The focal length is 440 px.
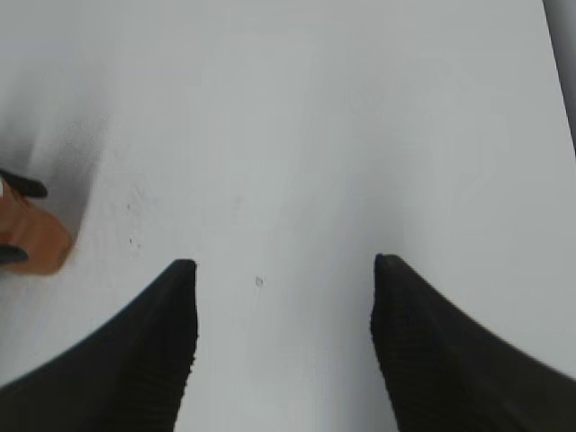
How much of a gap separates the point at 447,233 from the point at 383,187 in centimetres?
7.5

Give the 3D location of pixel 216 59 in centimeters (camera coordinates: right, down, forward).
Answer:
(-8.5, -16.1, 51.1)

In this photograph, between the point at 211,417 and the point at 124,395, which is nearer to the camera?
the point at 124,395

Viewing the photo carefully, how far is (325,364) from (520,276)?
0.644 feet

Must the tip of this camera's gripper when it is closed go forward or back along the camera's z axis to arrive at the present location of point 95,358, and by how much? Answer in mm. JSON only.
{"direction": "back", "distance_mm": 47}

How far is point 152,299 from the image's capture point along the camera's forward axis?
0.094 metres

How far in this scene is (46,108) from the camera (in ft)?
1.626

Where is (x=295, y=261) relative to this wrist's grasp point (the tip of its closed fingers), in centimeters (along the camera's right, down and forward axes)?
(0.6, 3.4, 30.2)

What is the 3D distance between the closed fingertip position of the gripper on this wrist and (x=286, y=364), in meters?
0.294

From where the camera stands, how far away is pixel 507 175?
1.462 ft

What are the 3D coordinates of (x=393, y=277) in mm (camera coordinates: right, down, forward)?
(24, 18, 103)

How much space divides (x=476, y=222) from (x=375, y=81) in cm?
18.7

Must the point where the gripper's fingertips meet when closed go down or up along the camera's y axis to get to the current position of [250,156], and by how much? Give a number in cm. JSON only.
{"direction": "up", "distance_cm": 7.1}

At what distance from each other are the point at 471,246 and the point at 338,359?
164 mm

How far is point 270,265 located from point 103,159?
0.213 m

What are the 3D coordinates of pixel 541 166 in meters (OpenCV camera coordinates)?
(0.253, -0.034, 0.448)

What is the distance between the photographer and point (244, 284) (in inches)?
16.40

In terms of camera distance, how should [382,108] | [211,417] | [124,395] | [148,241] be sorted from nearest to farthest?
[124,395] → [211,417] → [148,241] → [382,108]

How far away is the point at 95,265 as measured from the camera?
0.429m

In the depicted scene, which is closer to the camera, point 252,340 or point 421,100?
point 252,340

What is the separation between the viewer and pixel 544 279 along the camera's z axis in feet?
1.336

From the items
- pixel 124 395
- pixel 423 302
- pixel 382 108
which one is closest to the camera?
pixel 124 395

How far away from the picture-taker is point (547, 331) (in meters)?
0.391

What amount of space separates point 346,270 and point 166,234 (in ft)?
0.587

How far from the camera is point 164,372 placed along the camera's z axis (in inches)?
3.64

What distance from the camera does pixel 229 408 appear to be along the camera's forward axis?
379mm

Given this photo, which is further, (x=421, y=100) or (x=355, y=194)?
(x=421, y=100)
